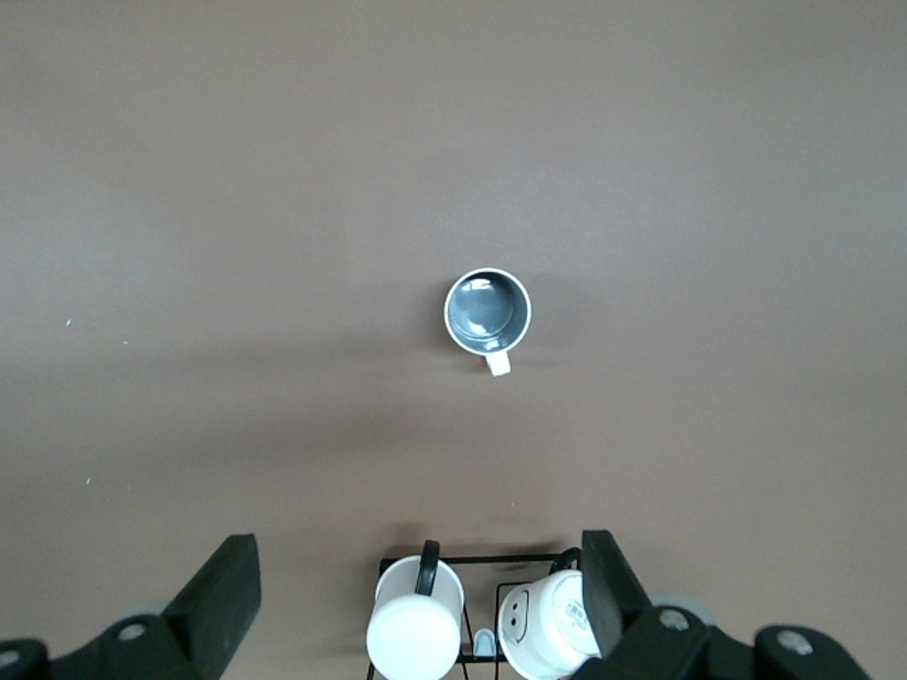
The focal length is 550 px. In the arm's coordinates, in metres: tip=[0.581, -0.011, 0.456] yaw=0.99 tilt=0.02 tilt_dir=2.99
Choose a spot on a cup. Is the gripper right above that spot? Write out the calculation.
Cup: at (414, 626)
Where the gripper would land: (446, 354)
Gap right in the picture ~ -0.031 m
Gap up in the picture ~ -0.231 m
Picture right, in the arm's axes = (cos(yaw), sin(yaw)) = (cos(0.99), sin(0.99)) = (0.549, 0.836)
Picture up, in the arm's axes = (-sin(yaw), cos(yaw)) = (-0.836, 0.549)
Move = gap right * picture right + gap up * picture up = -0.031 * (0.549, 0.836) + (-0.231) * (-0.836, 0.549) = (0.176, -0.153) m
New position = tip + move = (0.581, -0.011) + (0.176, -0.153) = (0.757, -0.164) m
Distance to move = sqrt(0.176**2 + (-0.153)**2) = 0.233 m
Lined up (within 0.02 m)? 0.233 >= 0.02, so no
